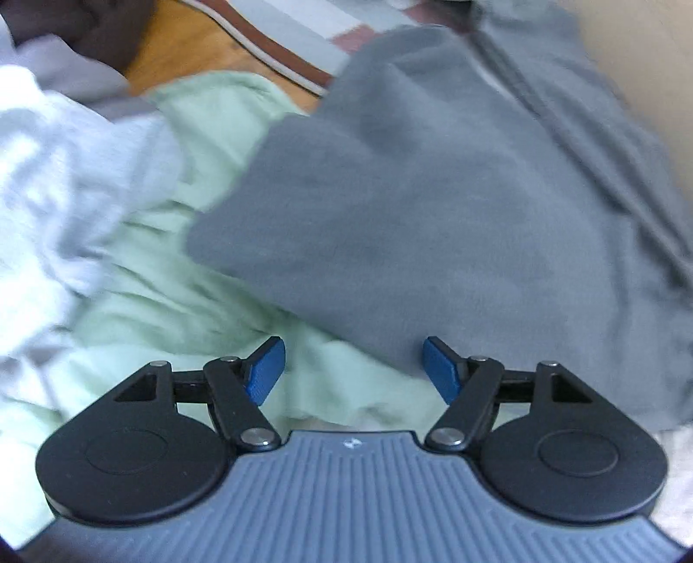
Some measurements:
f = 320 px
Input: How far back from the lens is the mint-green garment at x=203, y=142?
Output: 19.8 cm
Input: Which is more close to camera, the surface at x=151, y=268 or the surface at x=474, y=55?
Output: the surface at x=151, y=268
